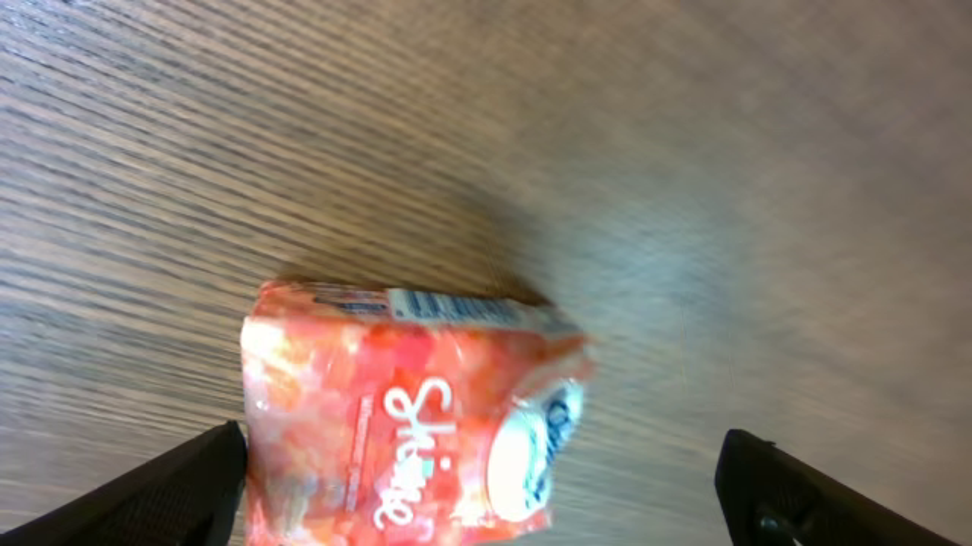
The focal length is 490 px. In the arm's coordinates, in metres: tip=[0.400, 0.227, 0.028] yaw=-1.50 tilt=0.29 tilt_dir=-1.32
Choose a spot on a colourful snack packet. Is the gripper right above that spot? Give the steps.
Colourful snack packet: pixel (413, 387)
Spot straight below the gripper: (474, 437)
Offset right in the picture: about -0.011 m
Offset up in the picture: about 0.012 m
Picture right, in the arm's axes = (cos(yaw), sin(yaw)) = (cos(-1.50), sin(-1.50)) = (0.071, -0.997)
Picture up, in the arm's axes = (-sin(yaw), cos(yaw)) = (0.997, 0.071)
Move = offset right * picture right + offset up * picture up = -0.011 * (0.071, -0.997) + 0.012 * (0.997, 0.071) = (0.011, 0.012) m
New position = tip + move = (0.400, 0.227) + (0.011, 0.012) = (0.411, 0.239) m
Length of the move = sqrt(0.011^2 + 0.012^2) = 0.016 m
Lined up (within 0.02 m)? 0.016 < 0.02, so yes
